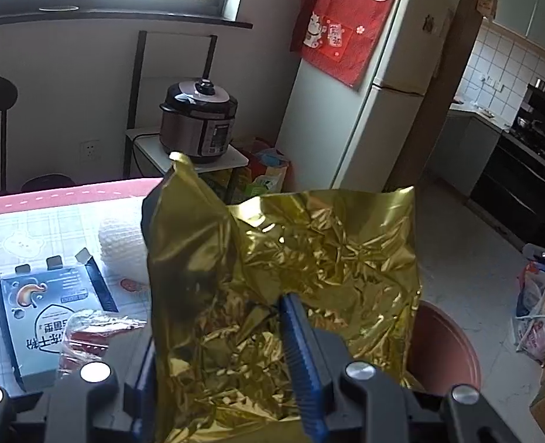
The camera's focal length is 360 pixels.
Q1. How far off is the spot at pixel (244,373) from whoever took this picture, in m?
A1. I'd say 0.107 metres.

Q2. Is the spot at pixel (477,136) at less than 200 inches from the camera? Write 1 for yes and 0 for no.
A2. 1

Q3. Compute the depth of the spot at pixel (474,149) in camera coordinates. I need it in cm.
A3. About 284.6 centimetres from the camera.

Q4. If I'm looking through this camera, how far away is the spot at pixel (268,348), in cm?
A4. Somewhere near 11.2 centimetres.

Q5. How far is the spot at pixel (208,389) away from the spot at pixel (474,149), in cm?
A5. They're about 338.6 centimetres apart.

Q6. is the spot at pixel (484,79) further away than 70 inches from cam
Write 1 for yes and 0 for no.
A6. 1

